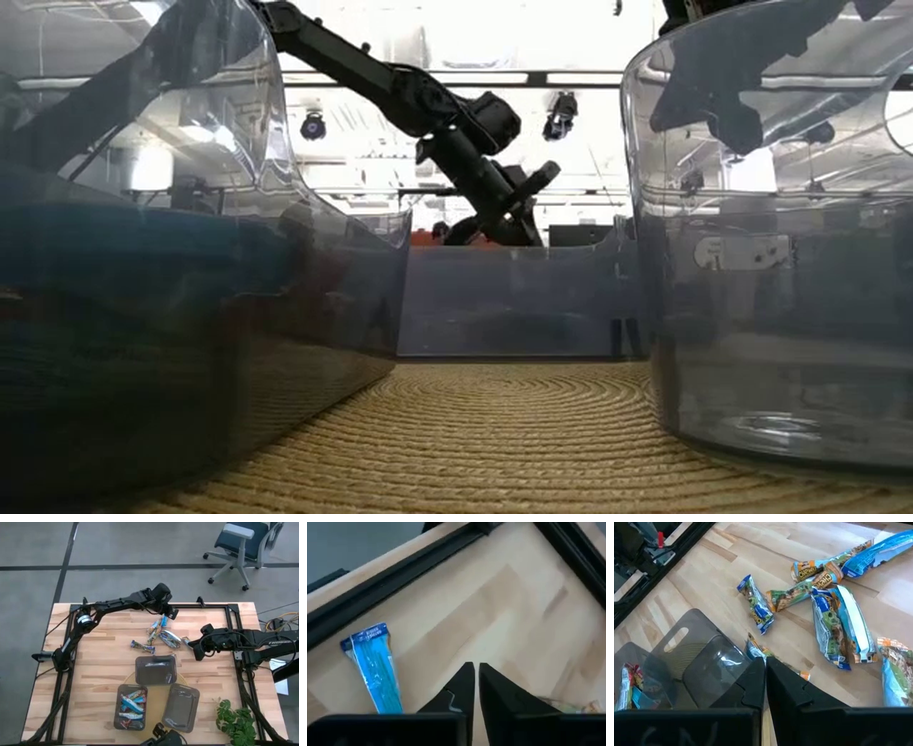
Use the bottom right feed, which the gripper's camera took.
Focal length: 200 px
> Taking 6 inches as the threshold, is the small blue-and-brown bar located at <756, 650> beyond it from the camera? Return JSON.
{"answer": true}
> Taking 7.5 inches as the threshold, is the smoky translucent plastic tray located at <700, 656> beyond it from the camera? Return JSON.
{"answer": true}
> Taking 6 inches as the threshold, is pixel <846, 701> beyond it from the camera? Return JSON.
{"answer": true}
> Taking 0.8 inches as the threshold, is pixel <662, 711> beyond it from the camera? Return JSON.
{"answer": true}
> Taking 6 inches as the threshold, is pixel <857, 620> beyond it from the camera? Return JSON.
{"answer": true}
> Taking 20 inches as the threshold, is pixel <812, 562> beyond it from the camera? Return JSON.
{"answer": false}
